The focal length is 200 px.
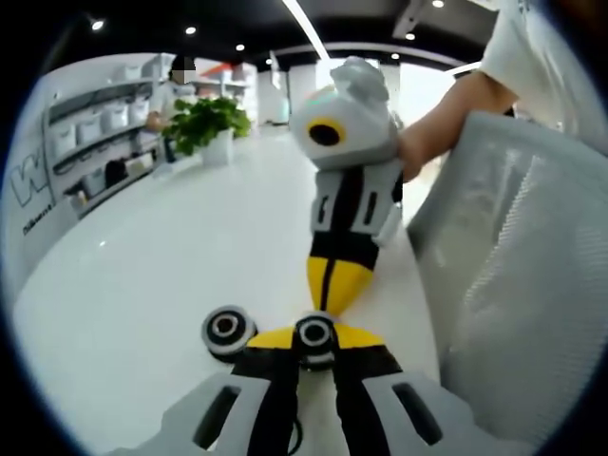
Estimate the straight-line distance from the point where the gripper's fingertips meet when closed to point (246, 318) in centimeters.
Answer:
5.3

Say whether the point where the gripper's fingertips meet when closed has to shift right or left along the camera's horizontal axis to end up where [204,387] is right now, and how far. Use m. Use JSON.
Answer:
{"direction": "left", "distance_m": 0.040}

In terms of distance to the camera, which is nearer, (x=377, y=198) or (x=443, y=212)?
(x=377, y=198)

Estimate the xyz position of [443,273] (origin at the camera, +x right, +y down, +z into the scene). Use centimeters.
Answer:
(14.1, 4.2, 18.0)

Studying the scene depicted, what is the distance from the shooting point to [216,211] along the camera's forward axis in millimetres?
334

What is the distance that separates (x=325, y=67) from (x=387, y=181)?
5.46 m

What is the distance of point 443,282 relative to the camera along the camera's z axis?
0.17m

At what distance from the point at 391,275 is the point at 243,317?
0.14 meters

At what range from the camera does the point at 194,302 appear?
16.5cm

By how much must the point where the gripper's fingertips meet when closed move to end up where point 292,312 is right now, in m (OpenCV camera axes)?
(-0.019, 0.006, 0.043)

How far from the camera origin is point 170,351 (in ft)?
0.38

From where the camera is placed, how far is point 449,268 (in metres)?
0.17

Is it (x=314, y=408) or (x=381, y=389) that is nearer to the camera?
(x=381, y=389)

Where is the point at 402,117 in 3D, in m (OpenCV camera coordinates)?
(2.217, -2.829, 3.966)

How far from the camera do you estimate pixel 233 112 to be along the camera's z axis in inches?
24.16

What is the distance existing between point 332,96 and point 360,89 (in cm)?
2.1

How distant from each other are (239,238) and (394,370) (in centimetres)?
23.5

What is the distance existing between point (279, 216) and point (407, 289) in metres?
0.20

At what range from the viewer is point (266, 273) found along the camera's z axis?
0.20 metres

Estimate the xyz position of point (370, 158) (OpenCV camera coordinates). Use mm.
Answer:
(46, -59, 145)

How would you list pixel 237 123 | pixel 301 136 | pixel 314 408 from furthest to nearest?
pixel 237 123
pixel 301 136
pixel 314 408

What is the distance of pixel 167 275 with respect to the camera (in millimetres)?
196

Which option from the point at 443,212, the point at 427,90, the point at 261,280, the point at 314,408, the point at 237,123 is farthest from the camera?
the point at 427,90

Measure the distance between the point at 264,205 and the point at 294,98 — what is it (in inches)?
205.48

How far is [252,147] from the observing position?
1.01 meters

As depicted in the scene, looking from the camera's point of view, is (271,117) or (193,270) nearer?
(193,270)

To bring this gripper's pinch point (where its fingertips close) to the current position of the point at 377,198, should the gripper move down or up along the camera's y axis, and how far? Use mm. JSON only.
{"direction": "up", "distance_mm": 85}
